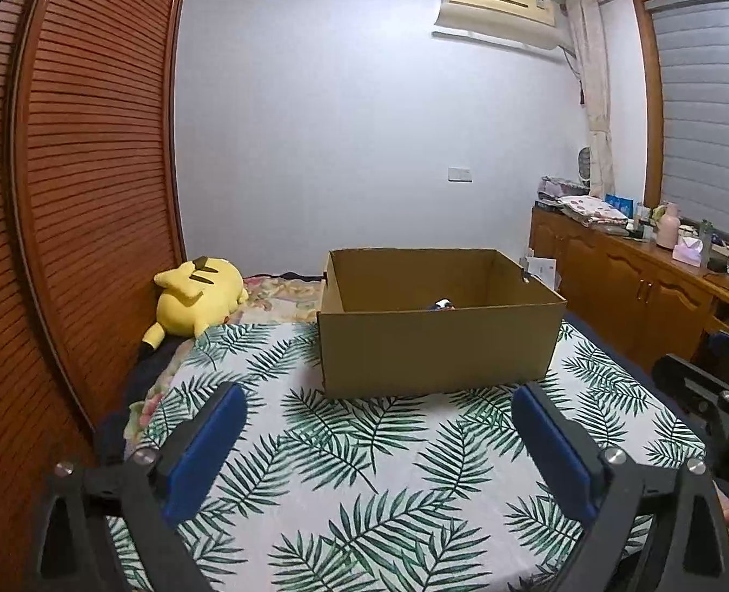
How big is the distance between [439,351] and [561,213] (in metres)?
1.97

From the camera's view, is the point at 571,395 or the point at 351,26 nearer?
the point at 571,395

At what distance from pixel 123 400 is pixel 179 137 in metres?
1.88

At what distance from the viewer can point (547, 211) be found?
6.515 ft

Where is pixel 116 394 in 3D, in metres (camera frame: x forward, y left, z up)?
(0.673, 0.664, -0.262)

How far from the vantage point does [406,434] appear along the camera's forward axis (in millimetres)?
342

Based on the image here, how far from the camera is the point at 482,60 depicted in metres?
1.71

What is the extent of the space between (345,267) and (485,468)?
0.39 m

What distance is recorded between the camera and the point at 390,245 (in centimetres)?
223.3

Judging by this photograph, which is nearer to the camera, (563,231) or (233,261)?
(563,231)

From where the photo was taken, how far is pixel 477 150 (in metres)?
1.98

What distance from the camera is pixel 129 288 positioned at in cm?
80.1

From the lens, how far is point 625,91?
4.257ft

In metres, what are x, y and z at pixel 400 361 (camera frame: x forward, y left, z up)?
(0.379, -0.041, -0.076)

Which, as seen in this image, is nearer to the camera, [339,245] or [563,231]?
[563,231]

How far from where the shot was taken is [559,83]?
1.75m

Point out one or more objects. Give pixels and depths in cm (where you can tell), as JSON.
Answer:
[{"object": "yellow plush toy", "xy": [197, 297], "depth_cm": 94.3}, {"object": "open cardboard box", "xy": [437, 348], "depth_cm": 37.4}, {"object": "slatted wooden wardrobe", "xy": [59, 203]}, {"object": "blue snack packet", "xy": [441, 304]}]

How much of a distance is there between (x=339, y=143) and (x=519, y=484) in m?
2.04
